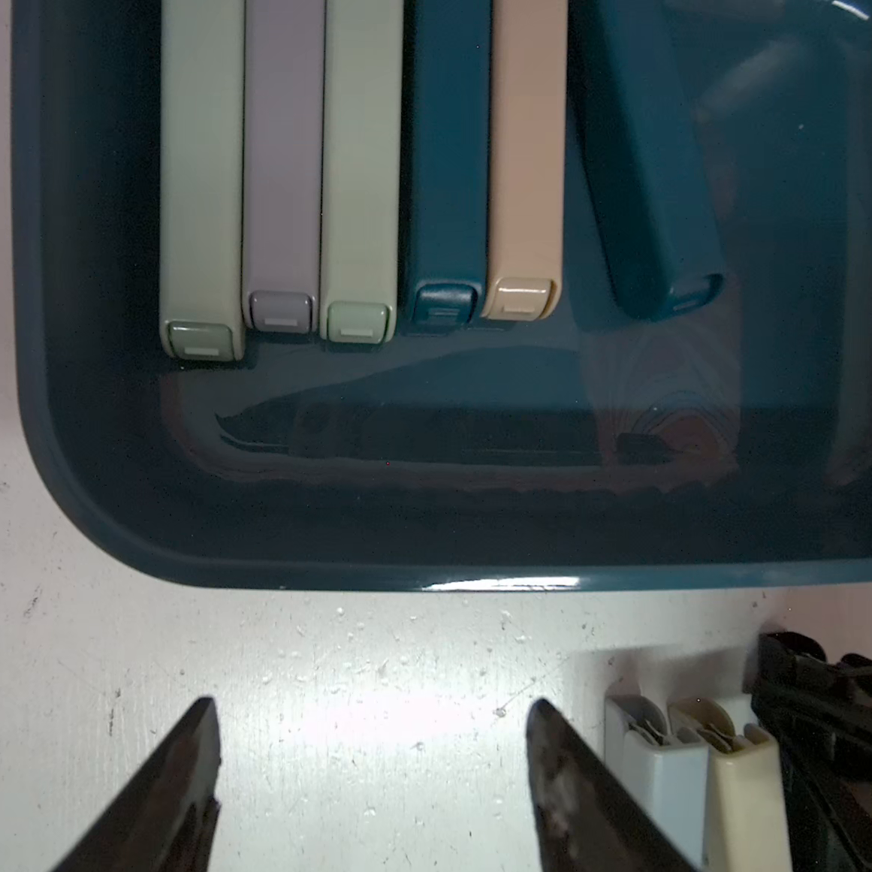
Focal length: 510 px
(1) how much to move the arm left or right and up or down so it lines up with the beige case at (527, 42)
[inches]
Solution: right 2.3 in, up 5.0 in
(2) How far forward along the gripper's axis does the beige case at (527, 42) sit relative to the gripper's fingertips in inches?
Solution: 6.4 in
